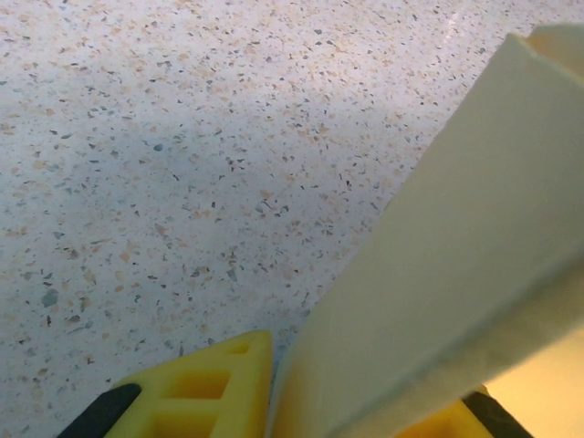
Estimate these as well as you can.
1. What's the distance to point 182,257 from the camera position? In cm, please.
About 12.0 cm.
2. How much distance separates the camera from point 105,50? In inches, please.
About 5.9 in.
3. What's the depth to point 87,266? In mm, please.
About 111 mm.
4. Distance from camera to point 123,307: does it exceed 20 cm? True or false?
False.
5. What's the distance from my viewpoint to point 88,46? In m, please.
About 0.148 m.
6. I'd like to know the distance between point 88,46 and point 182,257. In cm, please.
About 10.2 cm.
